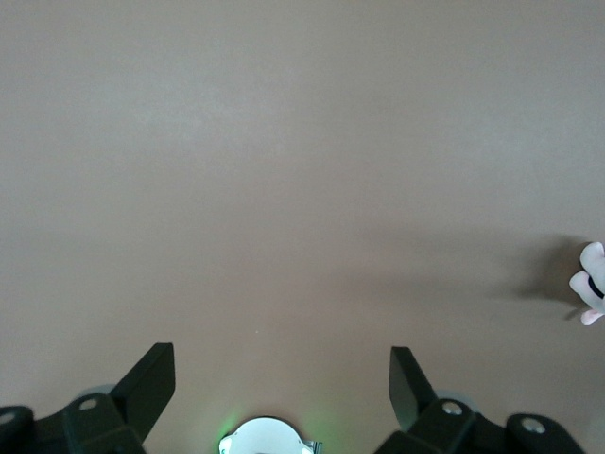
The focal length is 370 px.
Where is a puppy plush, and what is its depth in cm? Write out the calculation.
Pixel: (587, 283)
Opposite edges: (587, 246), (587, 324)
Size in the image = 324 - 246 = 78 px
Physical size: about 13.6 cm
Depth = focal length * physical size / size in the image = 370 * 13.6 / 78 = 64.5 cm
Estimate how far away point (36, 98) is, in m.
0.617
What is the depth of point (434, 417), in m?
0.102
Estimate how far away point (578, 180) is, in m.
0.599
